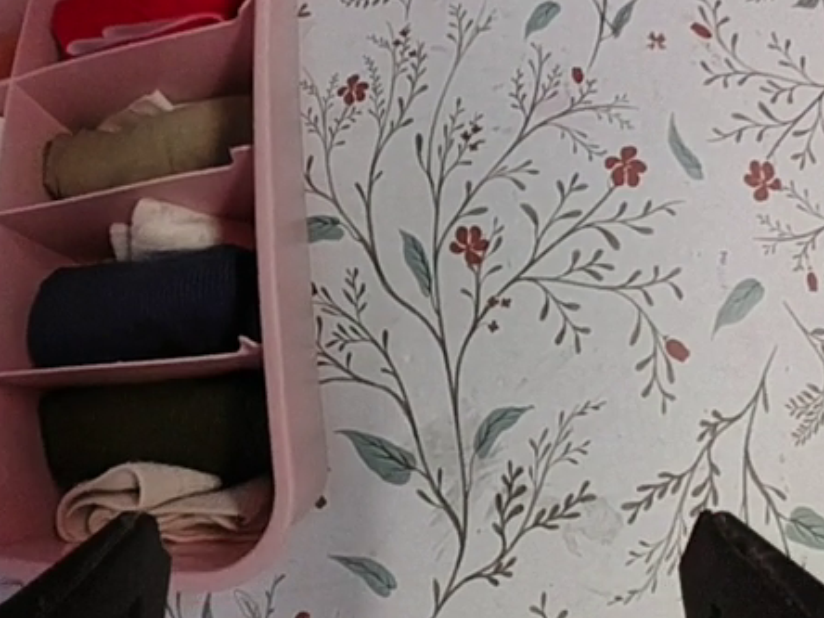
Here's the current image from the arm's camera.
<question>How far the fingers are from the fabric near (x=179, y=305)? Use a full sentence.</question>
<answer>The distance separating the fabric near (x=179, y=305) from the fingertips is 4.9 in.</answer>
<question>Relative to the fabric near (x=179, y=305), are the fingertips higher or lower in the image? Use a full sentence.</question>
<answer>In the image, the fingertips appear lower than the fabric near (x=179, y=305).</answer>
